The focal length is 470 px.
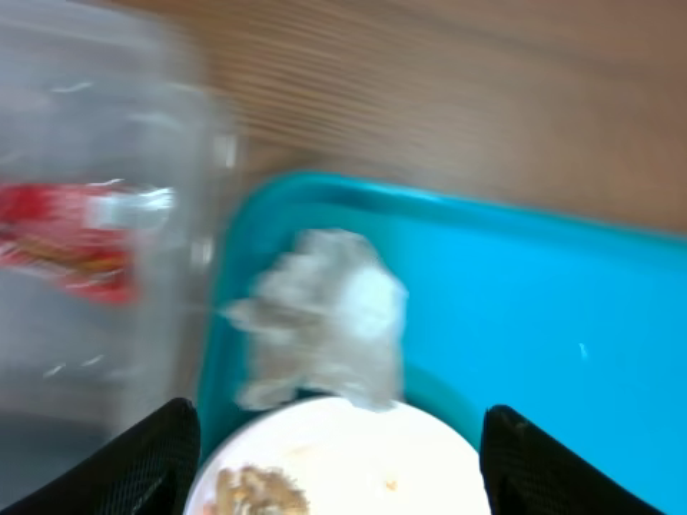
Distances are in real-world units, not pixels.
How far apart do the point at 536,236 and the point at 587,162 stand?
5.3 centimetres

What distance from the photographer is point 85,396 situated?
0.263m

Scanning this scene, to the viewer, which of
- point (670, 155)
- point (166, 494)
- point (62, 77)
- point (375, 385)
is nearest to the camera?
point (166, 494)

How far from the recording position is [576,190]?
0.268 m

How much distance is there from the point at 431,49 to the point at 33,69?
0.213m

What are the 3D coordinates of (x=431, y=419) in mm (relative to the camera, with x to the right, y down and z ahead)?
(48, 89, 255)

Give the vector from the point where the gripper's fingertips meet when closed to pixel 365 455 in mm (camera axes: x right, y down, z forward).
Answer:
(14, 80, 172)

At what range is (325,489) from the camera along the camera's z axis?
0.874ft

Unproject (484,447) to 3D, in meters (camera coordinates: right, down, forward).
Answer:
(0.029, 0.039, 0.095)

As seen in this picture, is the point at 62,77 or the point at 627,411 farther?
the point at 627,411

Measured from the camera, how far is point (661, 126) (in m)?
0.267

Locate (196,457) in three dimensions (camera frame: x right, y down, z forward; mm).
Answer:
(-31, 42, 97)

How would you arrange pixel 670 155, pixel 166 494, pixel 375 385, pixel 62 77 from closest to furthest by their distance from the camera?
pixel 166 494
pixel 375 385
pixel 62 77
pixel 670 155

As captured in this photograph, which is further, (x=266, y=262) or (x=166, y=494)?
(x=266, y=262)

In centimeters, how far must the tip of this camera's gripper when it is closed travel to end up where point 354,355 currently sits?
12.2

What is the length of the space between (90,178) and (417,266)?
18.6 centimetres

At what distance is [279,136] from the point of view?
0.842 ft

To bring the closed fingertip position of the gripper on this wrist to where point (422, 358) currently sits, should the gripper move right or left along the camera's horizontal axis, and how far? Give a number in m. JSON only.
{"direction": "right", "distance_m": 0.048}

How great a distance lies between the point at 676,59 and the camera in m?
0.263

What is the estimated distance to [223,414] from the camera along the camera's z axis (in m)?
0.268

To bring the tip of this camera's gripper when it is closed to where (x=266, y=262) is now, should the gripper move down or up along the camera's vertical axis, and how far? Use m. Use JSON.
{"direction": "up", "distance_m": 0.031}

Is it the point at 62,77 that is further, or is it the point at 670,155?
the point at 670,155

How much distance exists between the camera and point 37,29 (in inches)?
9.55

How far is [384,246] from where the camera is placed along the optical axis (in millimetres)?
264

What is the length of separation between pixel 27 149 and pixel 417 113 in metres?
0.212

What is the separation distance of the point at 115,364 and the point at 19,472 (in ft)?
0.291
